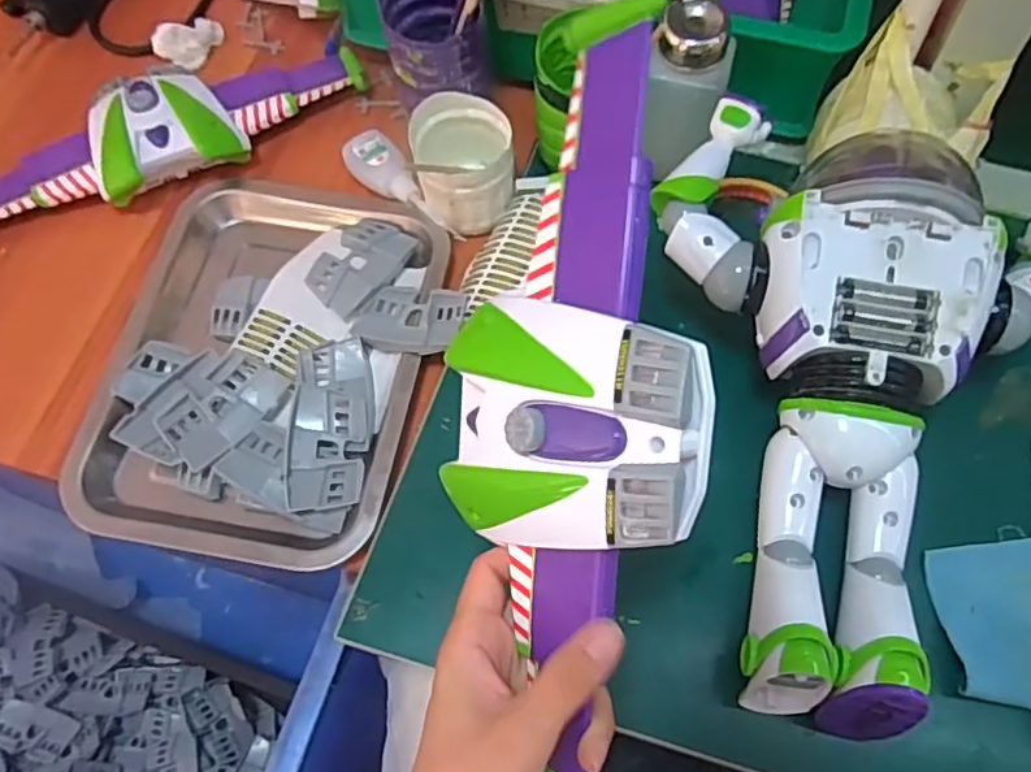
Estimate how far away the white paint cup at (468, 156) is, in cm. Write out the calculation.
Endpoints: (461, 92), (461, 237)
Actual span ≈ 9.5 cm
Apparent span = 237 - 92 = 145 px
Focal length ≈ 730 px
Depth = focal length · actual span / apparent span = 730 · 9.5 / 145 = 47.8 cm
